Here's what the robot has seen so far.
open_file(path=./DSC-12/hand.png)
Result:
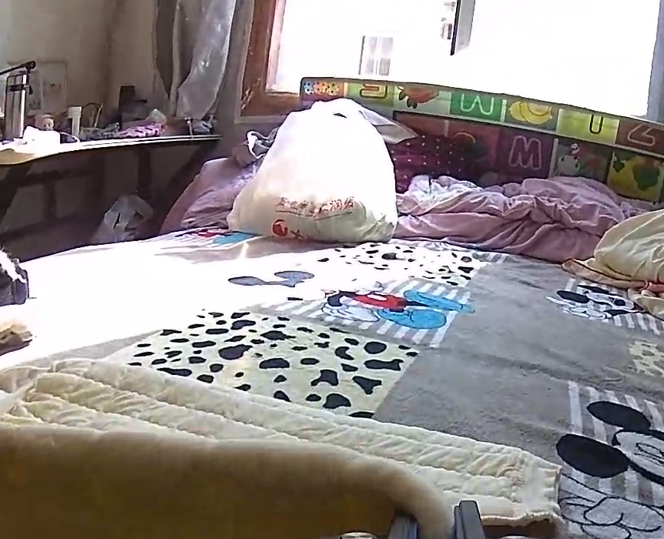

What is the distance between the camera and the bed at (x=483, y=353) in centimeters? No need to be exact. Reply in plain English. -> 65 centimetres from the camera.
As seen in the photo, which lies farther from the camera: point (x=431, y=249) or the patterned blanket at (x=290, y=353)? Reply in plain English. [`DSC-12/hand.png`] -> Point (x=431, y=249) is further.
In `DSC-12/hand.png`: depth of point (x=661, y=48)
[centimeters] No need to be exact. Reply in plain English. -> 151 centimetres, roughly.
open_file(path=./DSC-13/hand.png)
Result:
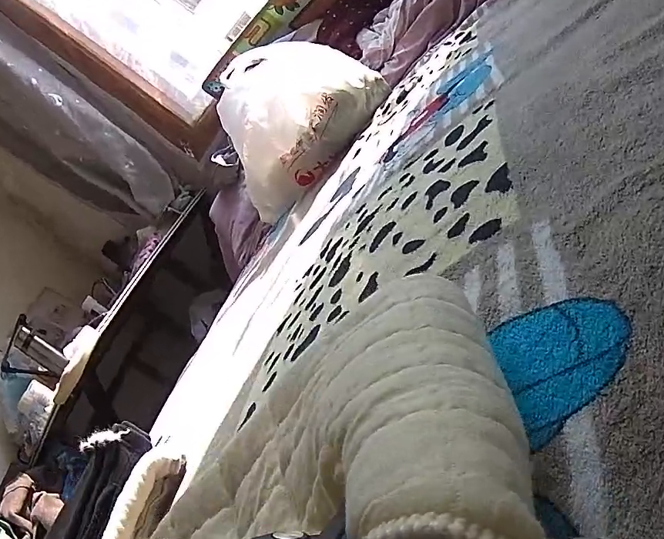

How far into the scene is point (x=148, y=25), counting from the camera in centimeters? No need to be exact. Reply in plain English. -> It's 178 centimetres away.
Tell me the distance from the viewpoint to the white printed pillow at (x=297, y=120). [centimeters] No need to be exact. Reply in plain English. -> Looks like 111 centimetres.
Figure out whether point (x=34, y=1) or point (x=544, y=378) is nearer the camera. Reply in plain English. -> The closer one is point (x=544, y=378).
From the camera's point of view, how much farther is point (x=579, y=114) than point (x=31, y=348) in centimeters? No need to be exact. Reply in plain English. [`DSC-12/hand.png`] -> 94 centimetres more distance.
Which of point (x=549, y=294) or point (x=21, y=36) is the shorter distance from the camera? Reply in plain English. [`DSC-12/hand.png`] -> The closer one is point (x=549, y=294).
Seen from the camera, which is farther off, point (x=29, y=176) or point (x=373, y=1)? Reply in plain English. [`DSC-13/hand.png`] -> That's point (x=29, y=176).
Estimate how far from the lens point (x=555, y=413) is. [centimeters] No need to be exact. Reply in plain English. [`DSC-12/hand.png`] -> 51 centimetres.
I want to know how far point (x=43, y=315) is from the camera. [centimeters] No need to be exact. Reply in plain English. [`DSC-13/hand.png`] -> About 199 centimetres from the camera.
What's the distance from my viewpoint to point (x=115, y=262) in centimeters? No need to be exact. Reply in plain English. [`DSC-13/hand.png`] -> Maybe 220 centimetres.
